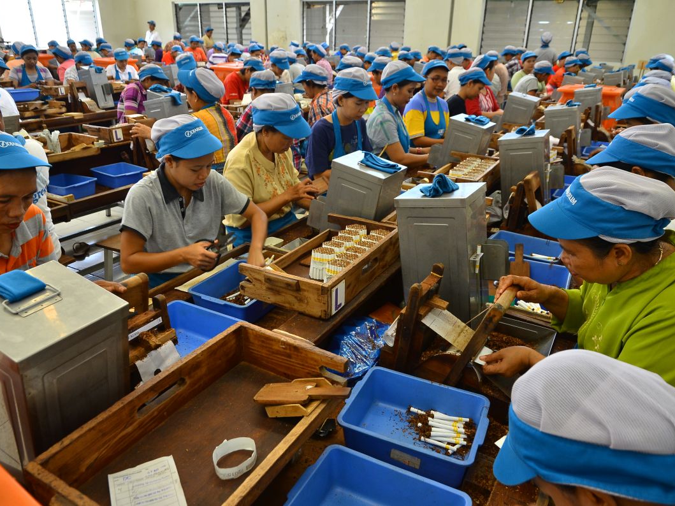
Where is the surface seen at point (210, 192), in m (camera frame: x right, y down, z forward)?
(-0.76, -0.36, 2.81)

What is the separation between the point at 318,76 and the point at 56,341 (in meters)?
6.18

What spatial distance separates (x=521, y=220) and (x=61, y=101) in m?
8.29

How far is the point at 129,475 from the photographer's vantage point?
4.29ft

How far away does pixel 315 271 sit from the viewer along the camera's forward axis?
2.37m

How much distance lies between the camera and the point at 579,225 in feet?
5.13

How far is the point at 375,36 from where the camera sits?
18191 millimetres

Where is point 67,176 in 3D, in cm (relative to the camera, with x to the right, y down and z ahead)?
(-281, -79, 493)

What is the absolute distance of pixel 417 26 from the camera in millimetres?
16553

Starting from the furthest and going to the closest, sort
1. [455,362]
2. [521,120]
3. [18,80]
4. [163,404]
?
[18,80], [521,120], [455,362], [163,404]

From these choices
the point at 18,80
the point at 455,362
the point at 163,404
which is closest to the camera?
the point at 163,404

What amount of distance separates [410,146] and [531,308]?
9.74 feet

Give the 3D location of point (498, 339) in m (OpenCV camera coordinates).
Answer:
(0.82, 0.44, 2.40)

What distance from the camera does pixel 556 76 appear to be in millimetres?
12128

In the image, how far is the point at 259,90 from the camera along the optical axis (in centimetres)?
645

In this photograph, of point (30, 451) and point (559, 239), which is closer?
point (30, 451)

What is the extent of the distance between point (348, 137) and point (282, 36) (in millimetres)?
17053

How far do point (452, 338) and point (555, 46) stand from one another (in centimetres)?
1697

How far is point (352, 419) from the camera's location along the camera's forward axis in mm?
1837

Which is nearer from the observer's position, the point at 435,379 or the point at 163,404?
the point at 163,404

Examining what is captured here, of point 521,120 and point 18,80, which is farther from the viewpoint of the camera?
point 18,80

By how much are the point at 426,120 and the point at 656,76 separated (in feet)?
10.9

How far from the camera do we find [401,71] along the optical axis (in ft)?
14.4
